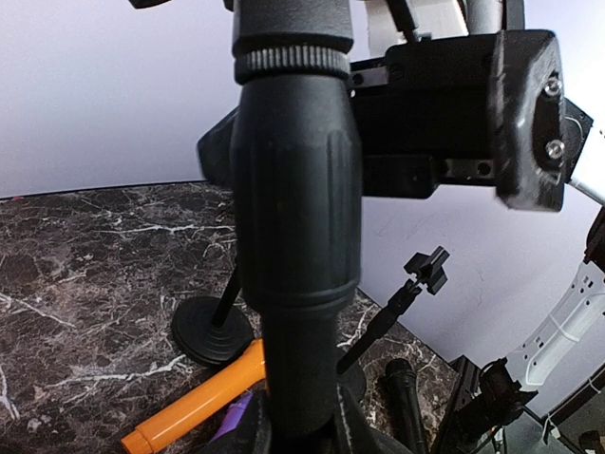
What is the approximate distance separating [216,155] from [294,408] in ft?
0.250

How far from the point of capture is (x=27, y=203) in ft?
1.308

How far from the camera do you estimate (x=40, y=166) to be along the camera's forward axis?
1.410 feet

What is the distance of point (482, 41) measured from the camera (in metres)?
0.097

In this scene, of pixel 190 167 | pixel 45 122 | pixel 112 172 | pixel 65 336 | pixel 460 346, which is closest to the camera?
pixel 65 336

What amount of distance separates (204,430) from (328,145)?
344mm

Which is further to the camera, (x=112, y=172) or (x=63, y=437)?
(x=112, y=172)

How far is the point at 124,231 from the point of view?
48.0 centimetres

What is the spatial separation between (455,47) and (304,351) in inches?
4.70

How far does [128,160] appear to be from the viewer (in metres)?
0.581

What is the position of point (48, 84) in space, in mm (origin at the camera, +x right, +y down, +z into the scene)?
(-394, -224, 366)

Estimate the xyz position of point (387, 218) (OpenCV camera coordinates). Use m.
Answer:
(0.187, -0.018, 0.698)

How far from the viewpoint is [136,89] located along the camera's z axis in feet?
1.650

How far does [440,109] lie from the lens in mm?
125

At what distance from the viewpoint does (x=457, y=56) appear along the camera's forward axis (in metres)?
0.105

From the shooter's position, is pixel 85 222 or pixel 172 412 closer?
pixel 172 412

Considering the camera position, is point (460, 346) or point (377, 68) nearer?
point (377, 68)

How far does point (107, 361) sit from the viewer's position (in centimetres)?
29.4

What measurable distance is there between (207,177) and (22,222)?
0.476m

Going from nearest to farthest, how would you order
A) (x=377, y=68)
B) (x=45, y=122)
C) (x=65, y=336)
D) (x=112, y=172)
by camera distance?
(x=377, y=68) < (x=65, y=336) < (x=45, y=122) < (x=112, y=172)

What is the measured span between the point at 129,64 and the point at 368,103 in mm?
508

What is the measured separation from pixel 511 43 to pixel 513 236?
598 mm

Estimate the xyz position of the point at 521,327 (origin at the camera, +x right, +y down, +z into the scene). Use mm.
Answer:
(461, 209, 556)
